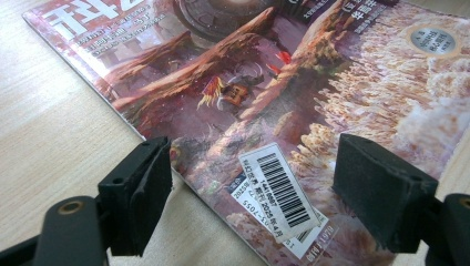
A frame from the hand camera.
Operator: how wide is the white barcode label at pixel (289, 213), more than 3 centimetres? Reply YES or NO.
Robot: NO
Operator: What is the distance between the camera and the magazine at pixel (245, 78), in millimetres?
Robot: About 136 millimetres.
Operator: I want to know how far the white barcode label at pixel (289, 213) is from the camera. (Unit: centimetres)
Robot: Maybe 10.0 centimetres.
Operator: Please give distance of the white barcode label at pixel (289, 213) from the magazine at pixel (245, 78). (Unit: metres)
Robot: approx 0.076 metres
